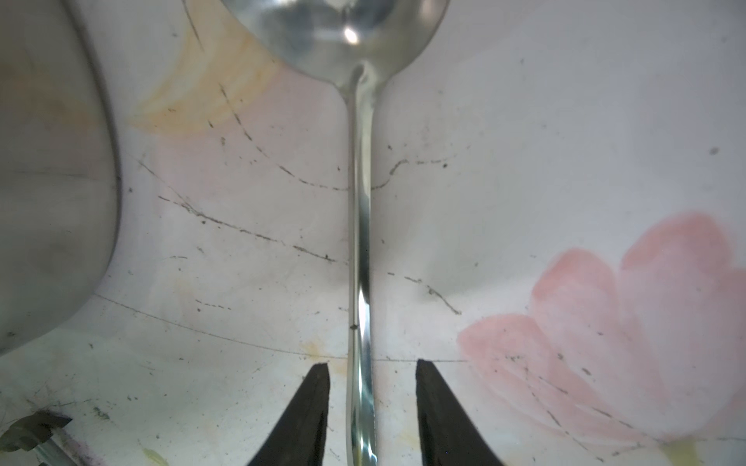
If I want the fingers aimed exactly at the thin handle at (363,89), how do I shift them without going forward? Report lengths in mm.
Left by 3 millimetres and up by 87 millimetres.
How should the TCP move vertically in its camera image, up or down, to point straight at the spoon?
Up.
How far is the spoon in front of your fingers, counting only the gripper's forward direction? Report lengths in mm.
46 millimetres.
how far ahead along the gripper direction is the thin handle at (363,89)
Report lengths in mm.
44 millimetres.
